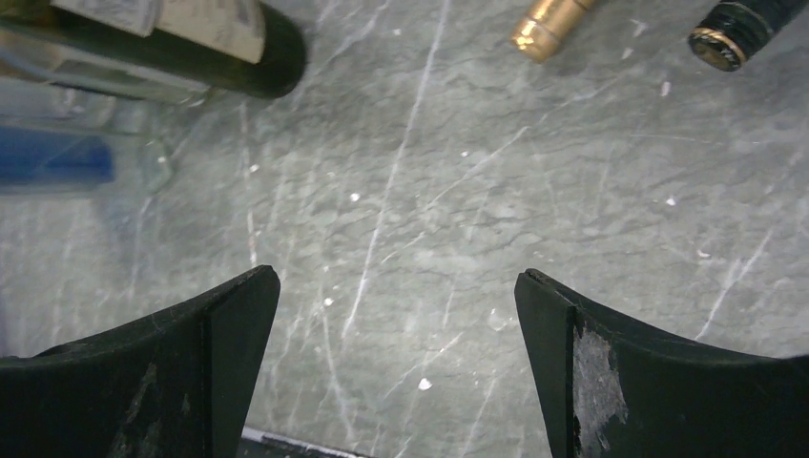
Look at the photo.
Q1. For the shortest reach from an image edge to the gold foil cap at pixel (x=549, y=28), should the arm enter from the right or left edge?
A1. right

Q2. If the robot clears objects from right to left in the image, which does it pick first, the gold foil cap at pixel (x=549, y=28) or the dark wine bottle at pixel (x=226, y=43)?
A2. the gold foil cap

